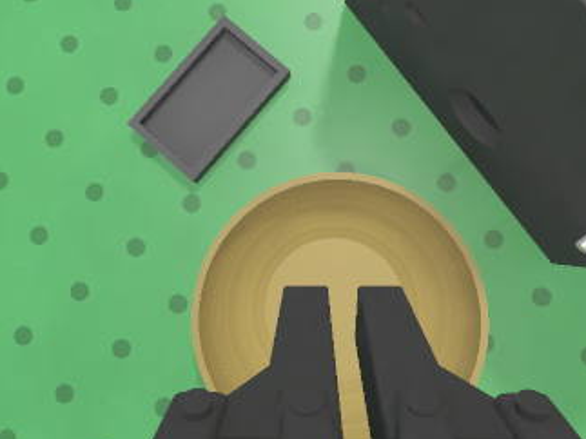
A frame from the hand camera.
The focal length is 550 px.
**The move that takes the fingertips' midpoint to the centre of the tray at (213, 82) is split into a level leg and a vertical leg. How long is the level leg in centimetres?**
About 11.0 cm

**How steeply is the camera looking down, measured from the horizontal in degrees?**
About 87°

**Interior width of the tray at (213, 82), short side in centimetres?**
About 3.9 cm

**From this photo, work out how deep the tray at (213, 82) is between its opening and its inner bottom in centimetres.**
About 0.8 cm

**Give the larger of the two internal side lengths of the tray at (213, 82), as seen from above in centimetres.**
About 7.1 cm

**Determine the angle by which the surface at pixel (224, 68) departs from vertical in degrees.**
About 90°

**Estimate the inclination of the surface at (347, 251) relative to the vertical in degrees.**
About 90°

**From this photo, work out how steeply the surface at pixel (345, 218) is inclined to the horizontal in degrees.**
About 40°

